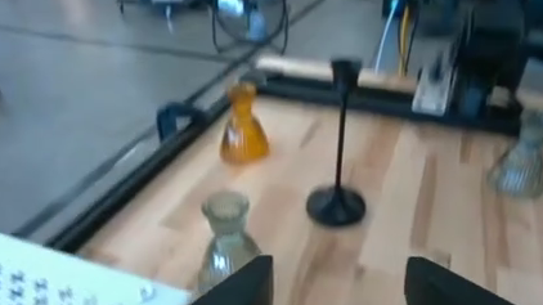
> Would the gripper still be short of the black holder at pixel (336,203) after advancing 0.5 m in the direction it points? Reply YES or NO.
NO
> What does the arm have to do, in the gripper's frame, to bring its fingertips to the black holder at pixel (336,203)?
right: 0.025 m, down: 0.107 m, forward: 0.340 m
